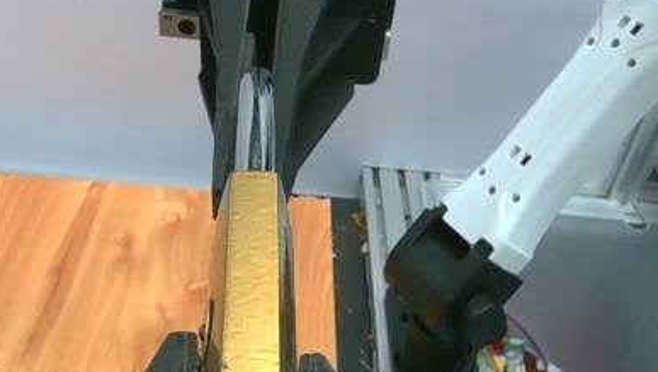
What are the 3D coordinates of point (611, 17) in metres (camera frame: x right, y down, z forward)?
(0.181, -0.107, 0.506)

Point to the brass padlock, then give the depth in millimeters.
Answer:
(252, 262), 118 millimeters

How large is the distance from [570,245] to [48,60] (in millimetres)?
586

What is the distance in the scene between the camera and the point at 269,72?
0.653ft

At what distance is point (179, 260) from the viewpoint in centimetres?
69.3

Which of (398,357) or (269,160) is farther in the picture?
(398,357)

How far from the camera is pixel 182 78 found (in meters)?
0.802

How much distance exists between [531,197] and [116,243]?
1.300 ft

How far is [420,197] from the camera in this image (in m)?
0.831

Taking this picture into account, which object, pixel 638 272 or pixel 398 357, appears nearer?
pixel 398 357

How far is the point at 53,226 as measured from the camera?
0.708 m

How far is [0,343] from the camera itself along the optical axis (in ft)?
1.890

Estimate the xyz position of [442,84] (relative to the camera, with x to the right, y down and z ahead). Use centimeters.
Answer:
(11.8, -10.6, 81.2)

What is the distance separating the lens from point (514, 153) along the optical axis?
521 mm

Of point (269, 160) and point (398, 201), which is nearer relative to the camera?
point (269, 160)

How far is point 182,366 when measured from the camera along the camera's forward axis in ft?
0.354

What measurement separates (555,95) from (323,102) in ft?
1.025

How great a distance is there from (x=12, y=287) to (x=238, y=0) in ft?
1.714
